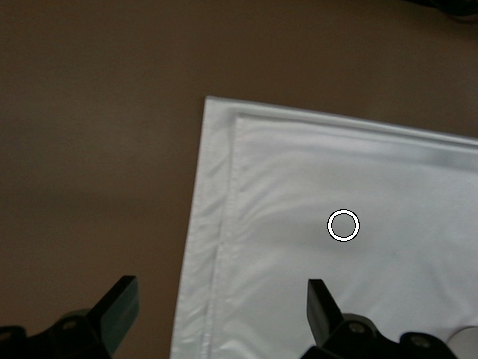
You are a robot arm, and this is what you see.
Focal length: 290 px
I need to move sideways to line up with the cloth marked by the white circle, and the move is 149 mm right.
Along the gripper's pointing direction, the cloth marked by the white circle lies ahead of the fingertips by 228 mm.
